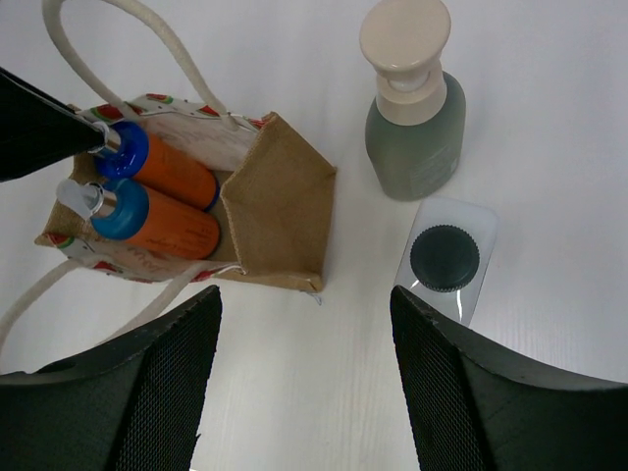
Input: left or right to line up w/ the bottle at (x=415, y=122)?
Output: Right
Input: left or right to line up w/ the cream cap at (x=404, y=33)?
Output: Right
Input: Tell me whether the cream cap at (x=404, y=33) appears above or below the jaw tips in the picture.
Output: Above
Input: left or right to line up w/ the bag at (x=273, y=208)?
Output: Left
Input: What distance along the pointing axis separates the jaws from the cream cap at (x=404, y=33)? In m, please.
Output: 0.135 m
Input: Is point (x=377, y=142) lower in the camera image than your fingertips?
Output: No
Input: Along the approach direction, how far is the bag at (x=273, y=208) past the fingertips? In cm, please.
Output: 15.5 cm
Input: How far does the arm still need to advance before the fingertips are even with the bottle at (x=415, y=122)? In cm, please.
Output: 14.6 cm
